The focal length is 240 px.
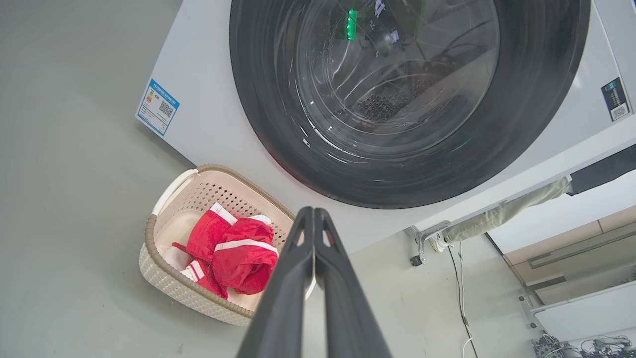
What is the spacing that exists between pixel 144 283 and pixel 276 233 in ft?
0.777

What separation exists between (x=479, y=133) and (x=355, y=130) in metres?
0.193

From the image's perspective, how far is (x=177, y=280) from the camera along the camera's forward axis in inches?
11.27

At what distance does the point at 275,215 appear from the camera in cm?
50.0

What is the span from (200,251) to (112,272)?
0.136 m

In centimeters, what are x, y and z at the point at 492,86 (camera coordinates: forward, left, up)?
(33.5, -24.5, 12.9)

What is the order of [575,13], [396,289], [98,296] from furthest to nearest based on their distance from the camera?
1. [396,289]
2. [98,296]
3. [575,13]

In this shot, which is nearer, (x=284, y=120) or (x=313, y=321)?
(x=284, y=120)

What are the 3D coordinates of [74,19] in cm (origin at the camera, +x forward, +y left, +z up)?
(51.9, 57.0, 37.0)

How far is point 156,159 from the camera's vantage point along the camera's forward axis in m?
0.505

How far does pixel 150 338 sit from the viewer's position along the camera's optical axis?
35.2cm

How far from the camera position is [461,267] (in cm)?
168.3

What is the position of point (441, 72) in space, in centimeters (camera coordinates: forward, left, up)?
(36.4, -18.7, 16.0)

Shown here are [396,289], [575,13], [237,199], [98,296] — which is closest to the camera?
[575,13]

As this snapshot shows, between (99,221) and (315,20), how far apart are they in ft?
1.533

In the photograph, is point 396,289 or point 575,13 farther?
point 396,289

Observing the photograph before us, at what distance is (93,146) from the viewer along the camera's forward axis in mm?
429

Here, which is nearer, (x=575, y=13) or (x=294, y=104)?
(x=575, y=13)

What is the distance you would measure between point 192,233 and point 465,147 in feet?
1.499

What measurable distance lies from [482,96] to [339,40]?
22.8 centimetres

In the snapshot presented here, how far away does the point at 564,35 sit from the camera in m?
0.258

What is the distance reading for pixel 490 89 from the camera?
1.106 feet

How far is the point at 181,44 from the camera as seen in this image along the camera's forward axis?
38.9cm
